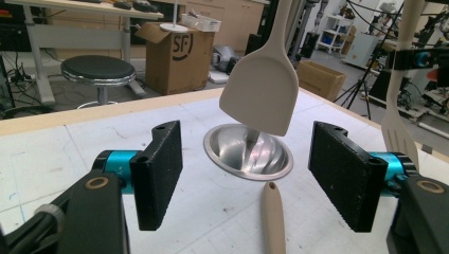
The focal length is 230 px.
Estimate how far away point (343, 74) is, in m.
2.171
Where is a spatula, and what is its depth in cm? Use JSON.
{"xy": [253, 79], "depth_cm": 28.0}
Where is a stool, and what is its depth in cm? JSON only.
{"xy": [102, 71], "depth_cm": 105.7}
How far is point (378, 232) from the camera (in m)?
0.284
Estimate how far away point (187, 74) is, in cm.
194.9
